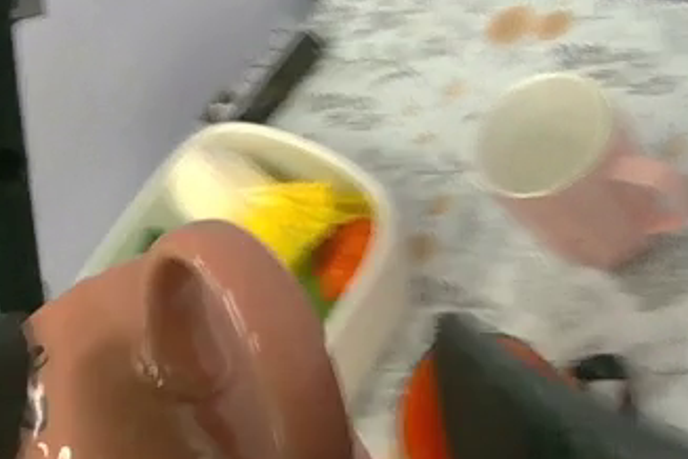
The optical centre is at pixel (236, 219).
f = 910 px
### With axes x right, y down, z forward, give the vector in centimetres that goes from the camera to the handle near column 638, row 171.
20.5, -2.4, 46.1

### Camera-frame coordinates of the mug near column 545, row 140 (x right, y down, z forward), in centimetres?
17.9, -4.6, 52.6

